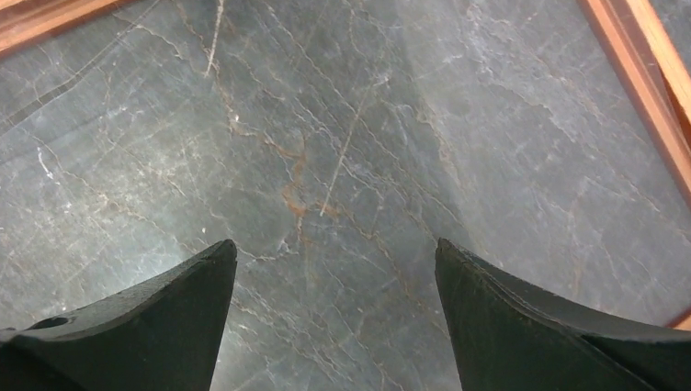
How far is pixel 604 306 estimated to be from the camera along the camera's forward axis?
0.740 feet

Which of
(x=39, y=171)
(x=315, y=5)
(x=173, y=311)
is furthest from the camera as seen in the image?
(x=315, y=5)

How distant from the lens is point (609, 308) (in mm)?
226

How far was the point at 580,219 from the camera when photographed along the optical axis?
8.92 inches

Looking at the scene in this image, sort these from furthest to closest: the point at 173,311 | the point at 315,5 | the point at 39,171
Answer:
1. the point at 315,5
2. the point at 39,171
3. the point at 173,311

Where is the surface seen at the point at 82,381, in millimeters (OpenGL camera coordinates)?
(-41, -29, -60)

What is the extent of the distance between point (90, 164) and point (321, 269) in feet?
0.393

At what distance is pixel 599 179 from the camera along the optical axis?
0.231 meters

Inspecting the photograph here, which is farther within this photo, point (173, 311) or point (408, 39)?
point (408, 39)

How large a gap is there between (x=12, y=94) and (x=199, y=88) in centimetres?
8.3

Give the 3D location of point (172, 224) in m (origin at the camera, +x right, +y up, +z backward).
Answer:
(-0.083, -0.014, -0.187)

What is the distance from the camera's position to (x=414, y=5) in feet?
0.714

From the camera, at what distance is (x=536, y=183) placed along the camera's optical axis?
223mm

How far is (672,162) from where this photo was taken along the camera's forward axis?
0.781 ft

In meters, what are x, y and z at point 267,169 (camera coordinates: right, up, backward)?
(-0.039, 0.013, -0.197)

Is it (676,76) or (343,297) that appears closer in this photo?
(343,297)

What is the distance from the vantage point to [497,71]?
0.735 feet

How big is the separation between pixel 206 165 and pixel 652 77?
25.4cm

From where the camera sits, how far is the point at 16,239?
0.174 meters

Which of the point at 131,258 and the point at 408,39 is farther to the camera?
the point at 408,39

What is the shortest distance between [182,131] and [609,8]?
0.814 ft

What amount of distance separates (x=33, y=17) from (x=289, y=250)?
0.159 meters

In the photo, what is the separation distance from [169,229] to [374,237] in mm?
100
